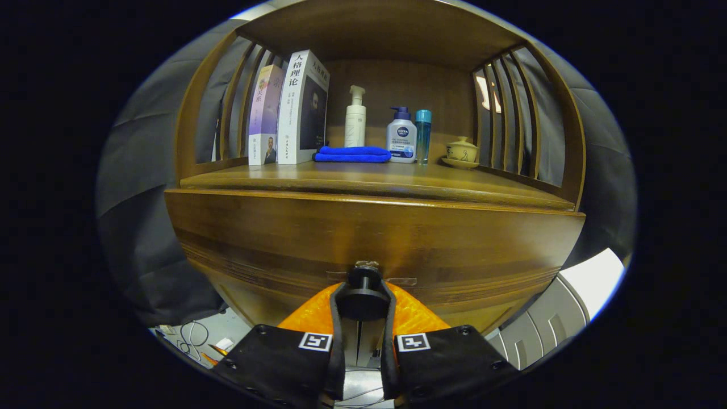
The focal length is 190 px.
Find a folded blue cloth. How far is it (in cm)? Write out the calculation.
Location: (351, 154)
Edge pixels: (314, 154), (391, 154)
Apparent size = 391 − 314 = 77 px
Actual size ≈ 13.1 cm
Distance from the camera = focal length × actual size / apparent size = 190 × 13.1 / 77 = 32.3 cm
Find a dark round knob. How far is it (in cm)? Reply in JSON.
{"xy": [363, 295], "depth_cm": 10.2}
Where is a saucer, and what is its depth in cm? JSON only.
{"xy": [460, 163], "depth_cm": 33.7}
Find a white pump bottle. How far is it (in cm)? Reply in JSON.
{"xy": [355, 119], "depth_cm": 33.5}
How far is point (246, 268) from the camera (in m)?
0.155
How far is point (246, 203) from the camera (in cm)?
12.7
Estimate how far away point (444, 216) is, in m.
0.118
